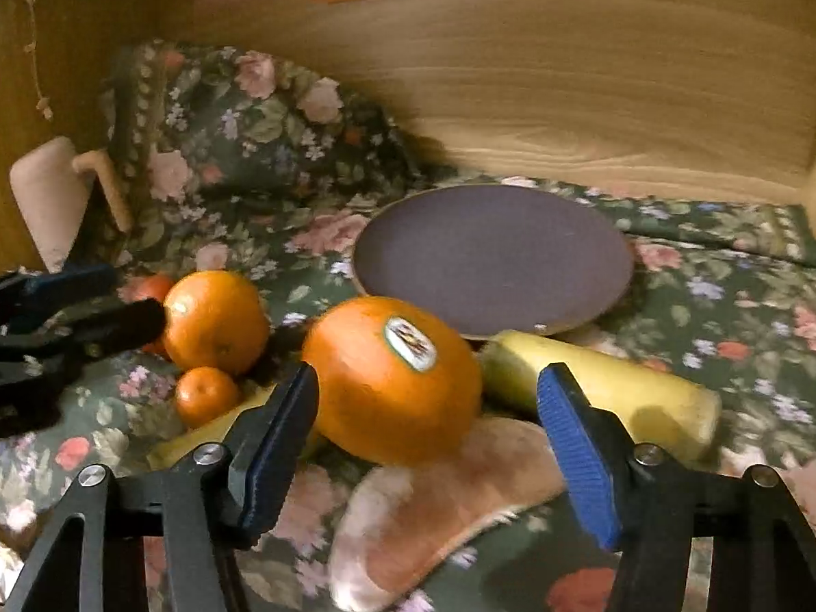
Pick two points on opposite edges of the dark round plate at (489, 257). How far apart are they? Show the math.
Physical span ≈ 19.0 cm
Edge pixels: (352, 261), (633, 261)
Span in pixels = 633 − 352 = 281 px
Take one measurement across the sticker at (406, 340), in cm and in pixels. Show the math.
Physical span ≈ 2.0 cm
Edge pixels: (387, 322), (433, 365)
Span in pixels = √((433 − 387)² + (365 − 322)²) = 63 px
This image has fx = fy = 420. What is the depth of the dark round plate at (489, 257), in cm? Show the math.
Depth = focal length × physical span ÷ span in pixels = 420 × 19.0 ÷ 281 = 28.4 cm
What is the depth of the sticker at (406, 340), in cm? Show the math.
Depth = focal length × physical span ÷ span in pixels = 420 × 2.0 ÷ 63 = 13.3 cm
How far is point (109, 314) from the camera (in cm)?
12.4
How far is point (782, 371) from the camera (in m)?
0.183
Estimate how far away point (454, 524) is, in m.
0.137
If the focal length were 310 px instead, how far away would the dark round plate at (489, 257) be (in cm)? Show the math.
Depth = focal length × physical span ÷ span in pixels = 310 × 19.0 ÷ 281 = 21.0 cm
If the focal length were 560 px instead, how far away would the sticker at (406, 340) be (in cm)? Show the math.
Depth = focal length × physical span ÷ span in pixels = 560 × 2.0 ÷ 63 = 17.8 cm
